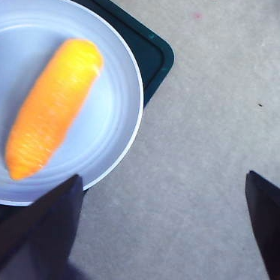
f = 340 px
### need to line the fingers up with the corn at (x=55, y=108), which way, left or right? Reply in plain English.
The answer is left.

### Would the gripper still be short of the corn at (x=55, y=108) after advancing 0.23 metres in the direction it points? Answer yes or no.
no

